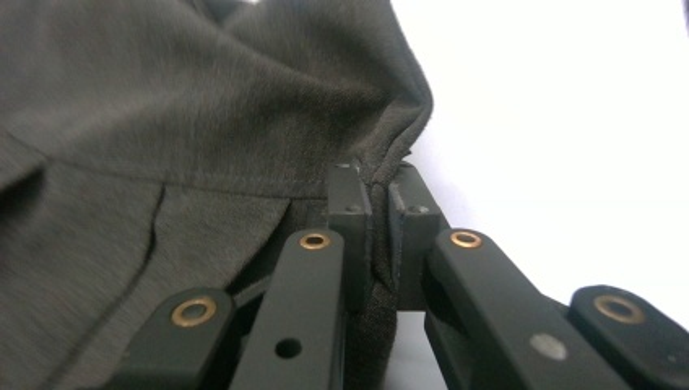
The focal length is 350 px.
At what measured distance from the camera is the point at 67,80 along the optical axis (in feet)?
0.68

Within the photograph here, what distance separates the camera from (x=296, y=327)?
5.5 cm

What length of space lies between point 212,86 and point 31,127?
0.12 metres

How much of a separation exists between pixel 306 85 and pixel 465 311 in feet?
0.39

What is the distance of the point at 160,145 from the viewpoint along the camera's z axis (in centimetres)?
16.7

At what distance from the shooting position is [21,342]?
133 mm

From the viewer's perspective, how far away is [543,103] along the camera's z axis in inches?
5.98

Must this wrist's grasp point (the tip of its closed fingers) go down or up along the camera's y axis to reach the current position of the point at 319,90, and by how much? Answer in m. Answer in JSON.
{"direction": "up", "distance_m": 0.051}

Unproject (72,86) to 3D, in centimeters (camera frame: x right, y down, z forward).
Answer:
(-15.7, -6.2, 20.3)

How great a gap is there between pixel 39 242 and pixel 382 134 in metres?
0.17

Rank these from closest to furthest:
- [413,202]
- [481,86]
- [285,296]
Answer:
[285,296] → [413,202] → [481,86]

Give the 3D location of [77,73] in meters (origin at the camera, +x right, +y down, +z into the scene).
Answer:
(-0.155, -0.070, 0.204)

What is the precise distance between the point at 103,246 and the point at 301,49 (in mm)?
126

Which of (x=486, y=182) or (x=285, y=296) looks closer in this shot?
(x=285, y=296)

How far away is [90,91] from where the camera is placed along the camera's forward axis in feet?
0.65

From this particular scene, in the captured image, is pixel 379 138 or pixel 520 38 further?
pixel 520 38

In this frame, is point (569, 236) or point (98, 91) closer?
point (569, 236)

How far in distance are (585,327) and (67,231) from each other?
0.659ft

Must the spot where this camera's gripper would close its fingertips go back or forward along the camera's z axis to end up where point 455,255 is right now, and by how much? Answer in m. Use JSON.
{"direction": "back", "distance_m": 0.041}

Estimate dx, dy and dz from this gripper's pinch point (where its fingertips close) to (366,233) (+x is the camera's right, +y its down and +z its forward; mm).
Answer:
(-3, 3, -28)

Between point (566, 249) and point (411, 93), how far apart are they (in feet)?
0.26

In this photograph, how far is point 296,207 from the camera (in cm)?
15.0

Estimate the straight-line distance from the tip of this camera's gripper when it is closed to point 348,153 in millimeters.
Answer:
47

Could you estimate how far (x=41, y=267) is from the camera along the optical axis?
15.9 cm

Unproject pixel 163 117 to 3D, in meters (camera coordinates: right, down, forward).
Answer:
(-0.086, -0.037, 0.167)

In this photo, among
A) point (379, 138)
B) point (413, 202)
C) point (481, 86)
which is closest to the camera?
point (413, 202)

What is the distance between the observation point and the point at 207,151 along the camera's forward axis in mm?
161
